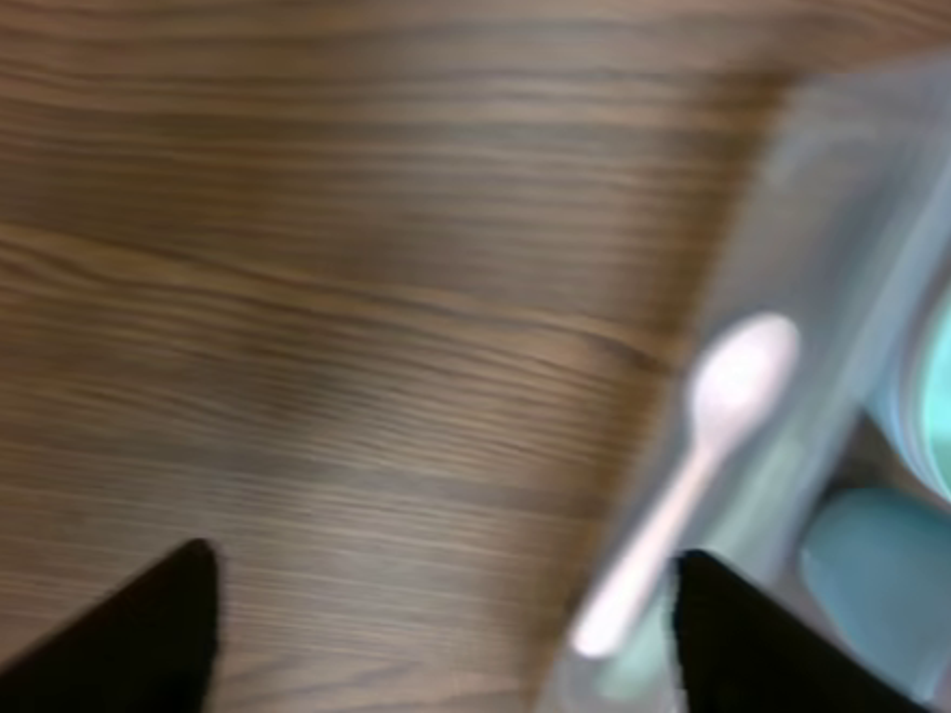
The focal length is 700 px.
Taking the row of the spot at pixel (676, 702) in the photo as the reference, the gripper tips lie above it.
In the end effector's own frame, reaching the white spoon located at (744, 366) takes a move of 112mm to the right, 59mm down and 163mm forward.
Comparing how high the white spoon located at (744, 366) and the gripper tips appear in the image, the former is higher.
